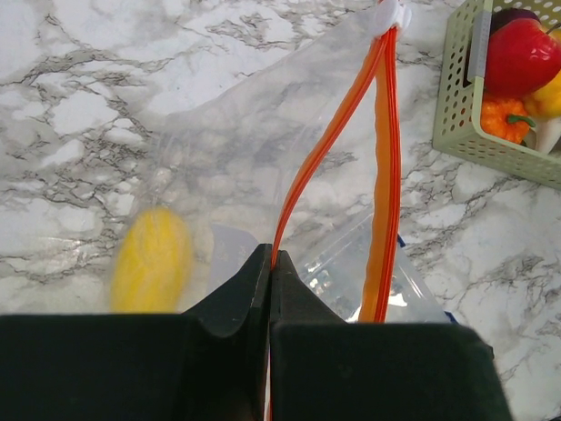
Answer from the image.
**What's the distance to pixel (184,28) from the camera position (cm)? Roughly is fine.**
38 centimeters

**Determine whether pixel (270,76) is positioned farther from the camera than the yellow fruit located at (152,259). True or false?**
true

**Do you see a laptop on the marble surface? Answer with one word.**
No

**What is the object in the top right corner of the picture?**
It is a light green basket holding colorful fruits or vegetables.

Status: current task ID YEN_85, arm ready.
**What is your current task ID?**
It is YEN_85.

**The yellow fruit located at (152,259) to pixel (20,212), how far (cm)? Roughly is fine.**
14 centimeters

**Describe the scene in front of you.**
Your dark gripper is above a white and grey marble-patterned surface, with a clear plastic bag with an orange-edged opening in front of it. A yellow item can be seen through the plastic on the left. A light green container of colorful produce sits at the upper right.

